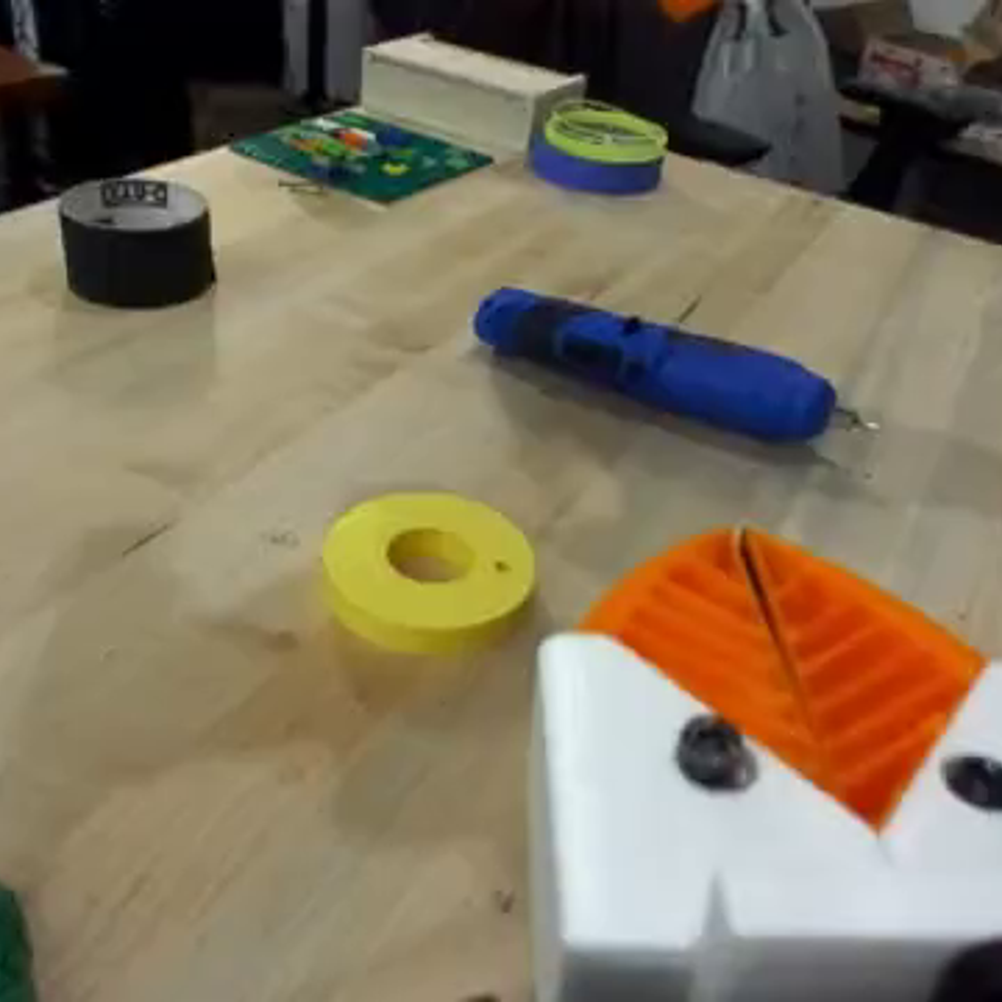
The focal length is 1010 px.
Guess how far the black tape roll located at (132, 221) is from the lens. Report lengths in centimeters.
58.8 cm

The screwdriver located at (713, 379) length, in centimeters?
20.5 cm

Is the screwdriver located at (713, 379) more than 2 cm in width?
yes

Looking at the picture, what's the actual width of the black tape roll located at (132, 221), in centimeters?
8.1 cm

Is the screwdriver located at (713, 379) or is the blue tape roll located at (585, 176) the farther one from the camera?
the blue tape roll

